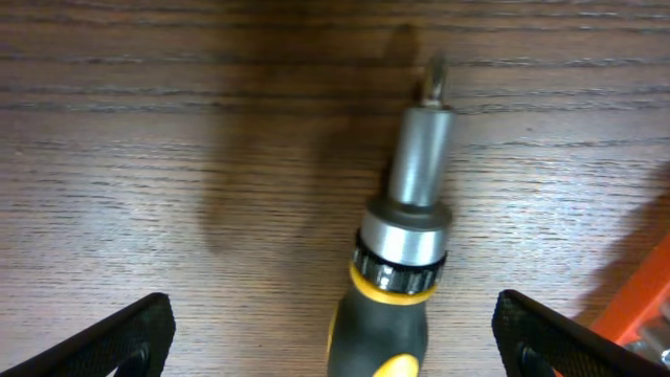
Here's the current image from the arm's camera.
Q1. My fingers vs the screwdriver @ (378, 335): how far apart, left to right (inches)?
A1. About 0.5 in right.

